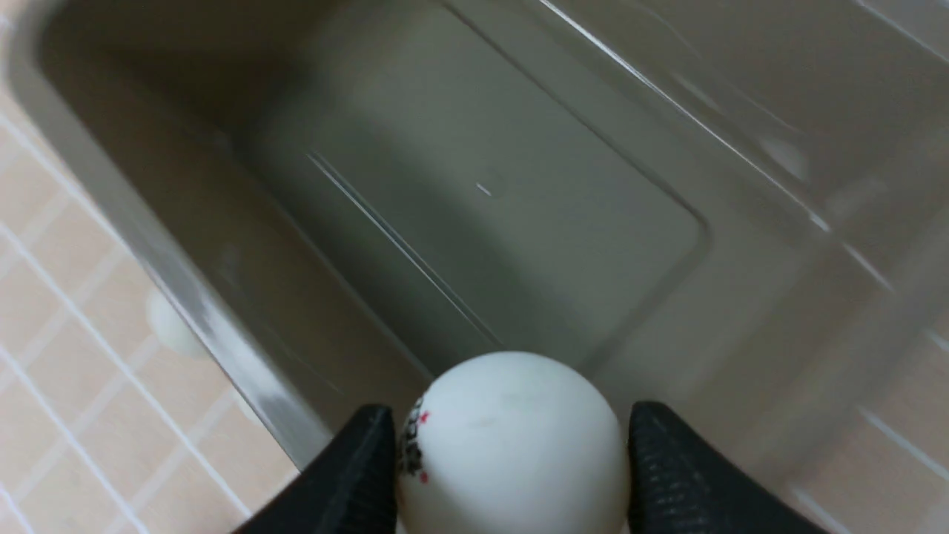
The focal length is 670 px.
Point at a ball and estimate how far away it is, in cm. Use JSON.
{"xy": [512, 451], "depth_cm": 9.8}
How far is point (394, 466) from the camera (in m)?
0.11
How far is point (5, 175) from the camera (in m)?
0.34
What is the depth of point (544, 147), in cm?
29.6
